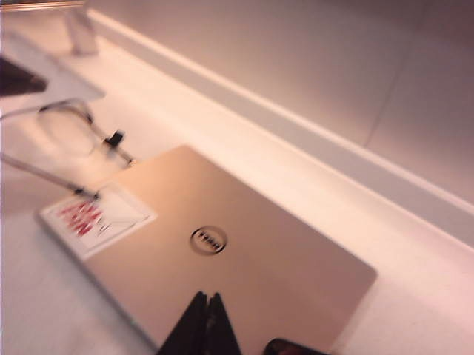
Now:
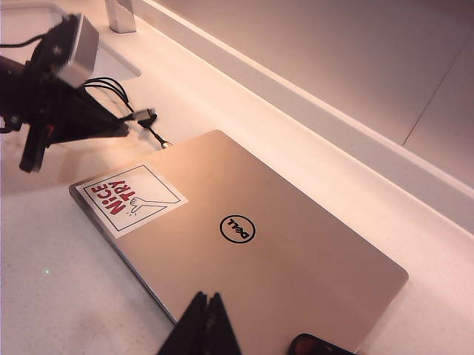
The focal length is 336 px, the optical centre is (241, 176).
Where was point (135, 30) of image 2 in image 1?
[97, 52]
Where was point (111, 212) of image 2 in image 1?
[78, 233]
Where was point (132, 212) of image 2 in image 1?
[101, 231]
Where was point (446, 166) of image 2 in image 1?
[407, 165]
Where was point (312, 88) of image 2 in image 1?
[276, 99]
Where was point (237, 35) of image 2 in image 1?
[201, 52]
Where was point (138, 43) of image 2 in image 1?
[101, 64]
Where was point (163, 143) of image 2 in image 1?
[131, 161]
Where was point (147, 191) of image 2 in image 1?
[115, 209]
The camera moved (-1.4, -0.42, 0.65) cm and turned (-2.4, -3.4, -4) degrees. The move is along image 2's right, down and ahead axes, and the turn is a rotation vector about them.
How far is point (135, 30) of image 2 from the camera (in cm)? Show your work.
Same point in image 1: (97, 52)
Lens distortion: small
Without the rotation = (97, 52) rotated by (2.4, 3.4, 4) degrees = (127, 30)
Disparity in x = 127 − 135 = -8 px, too small to triangulate
Estimated depth ≈ 78.6 cm
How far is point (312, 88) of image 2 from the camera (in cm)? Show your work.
Same point in image 1: (276, 99)
Lens distortion: small
Without the rotation = (276, 99) rotated by (2.4, 3.4, 4) degrees = (303, 87)
Disparity in x = 303 − 312 = -9 px, too small to triangulate
Estimated depth ≈ 58.3 cm
